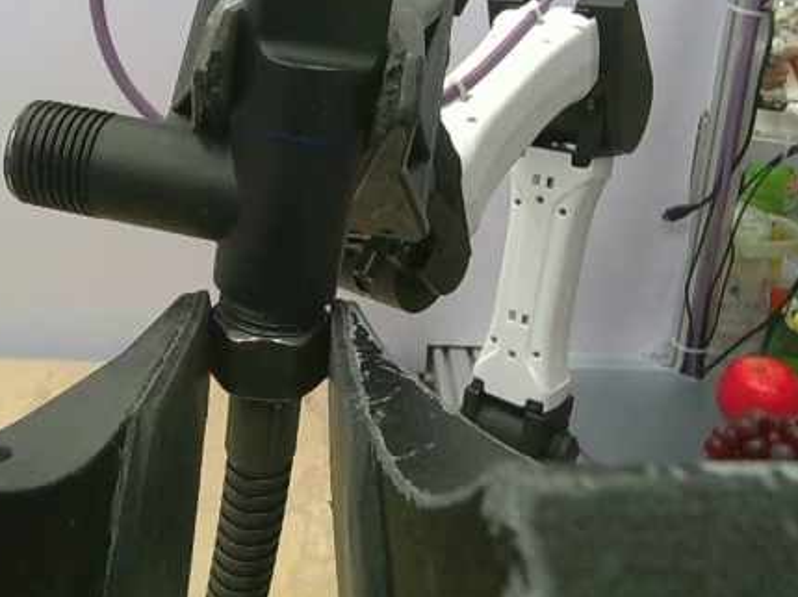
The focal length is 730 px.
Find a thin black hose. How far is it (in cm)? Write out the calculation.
Location: (242, 523)
Edge pixels: (220, 511), (283, 519)
Apparent size = √((283 - 220)² + (519 - 511)²) = 64 px
Actual size ≈ 1.3 cm
Depth = focal length × actual size / apparent size = 730 × 1.3 / 64 = 14.8 cm
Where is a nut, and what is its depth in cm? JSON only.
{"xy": [266, 347], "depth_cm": 13.3}
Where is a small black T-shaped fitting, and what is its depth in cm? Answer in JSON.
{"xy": [297, 134], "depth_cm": 11.7}
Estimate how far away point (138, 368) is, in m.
0.10
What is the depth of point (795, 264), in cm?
82.0
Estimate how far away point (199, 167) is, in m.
0.12
